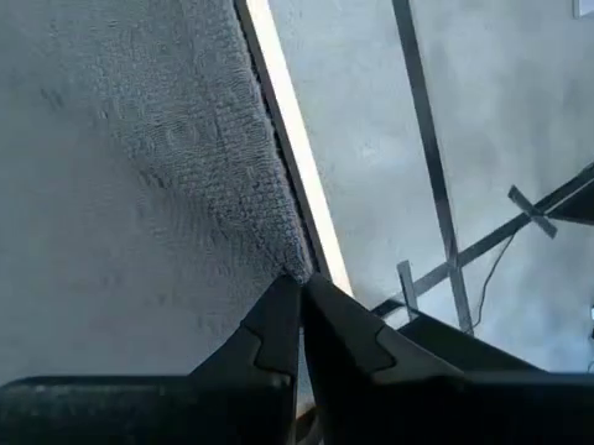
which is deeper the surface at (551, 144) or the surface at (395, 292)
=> The surface at (551, 144), I'd say.
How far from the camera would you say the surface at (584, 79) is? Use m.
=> Somewhere near 2.07 m.
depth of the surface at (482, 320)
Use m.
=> Somewhere near 2.04 m.
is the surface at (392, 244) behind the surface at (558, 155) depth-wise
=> No.
